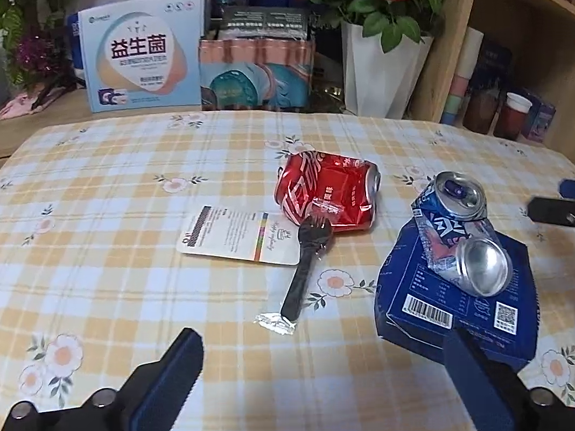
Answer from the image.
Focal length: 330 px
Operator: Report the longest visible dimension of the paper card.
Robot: My estimate is 4.3 in.
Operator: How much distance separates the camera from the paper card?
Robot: Roughly 11.7 in from the viewpoint.
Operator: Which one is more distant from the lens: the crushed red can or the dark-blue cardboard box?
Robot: I think the crushed red can.
